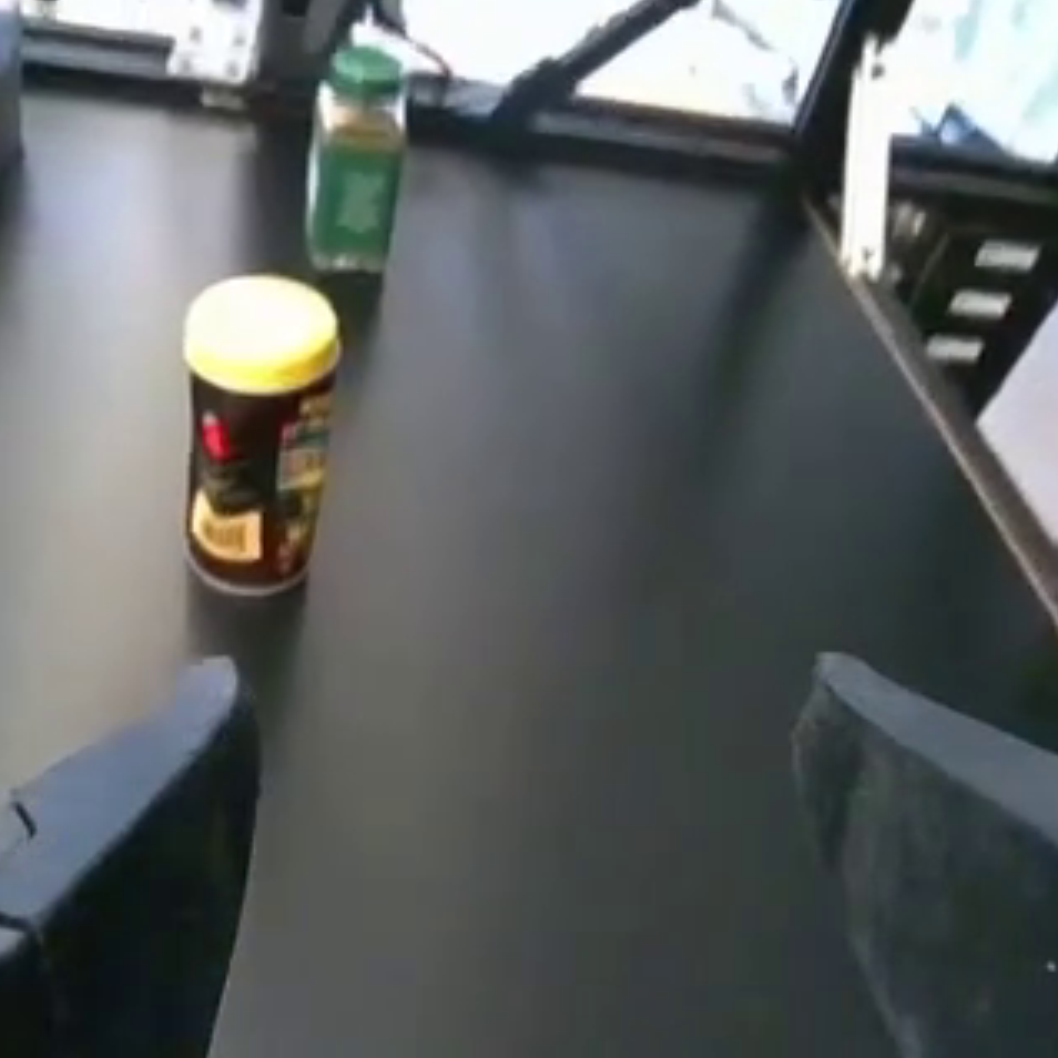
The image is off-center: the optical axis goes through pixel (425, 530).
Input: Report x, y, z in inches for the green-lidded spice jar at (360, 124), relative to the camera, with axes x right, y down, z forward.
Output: -1.2, -7.9, 20.7
